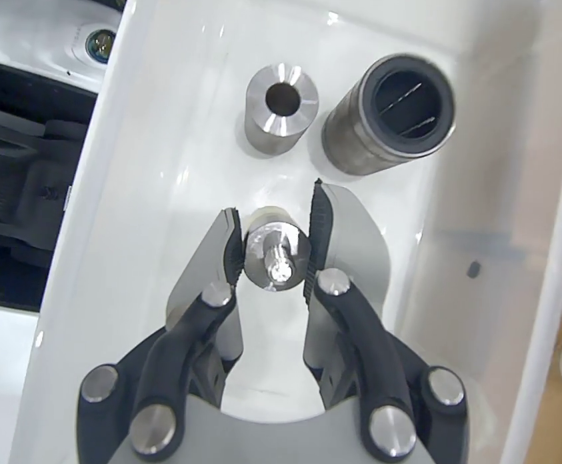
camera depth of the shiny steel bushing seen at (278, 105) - 0.169 metres
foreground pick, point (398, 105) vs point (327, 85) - point (398, 105)
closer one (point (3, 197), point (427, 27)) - point (427, 27)
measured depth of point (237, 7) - 0.203 metres
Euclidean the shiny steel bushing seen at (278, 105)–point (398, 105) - 0.067 metres
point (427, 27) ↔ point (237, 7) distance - 0.129 metres
